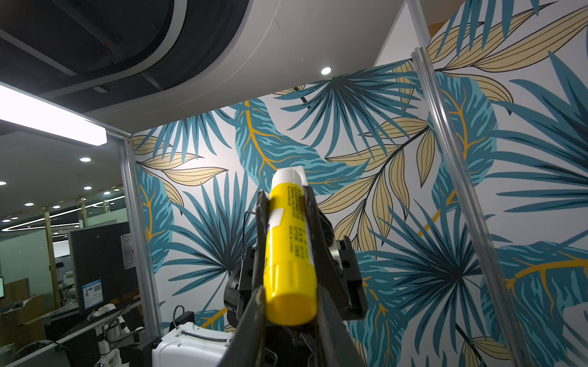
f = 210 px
Question: Pixel (230, 128) or pixel (62, 113): which one is nearer the camera? Reply in plain English.
Answer: It looks like pixel (62, 113) is nearer.

Question: distance from camera to pixel (343, 94) in centimeters? Reply in plain English.
Answer: Somewhere near 67.0 cm.

Question: Is the camera closer to pixel (533, 282) than to pixel (259, 330)?
Answer: No.

Question: Depth reading at pixel (175, 179) in centimeters? Reply in plain English.
Answer: About 66.7 cm.

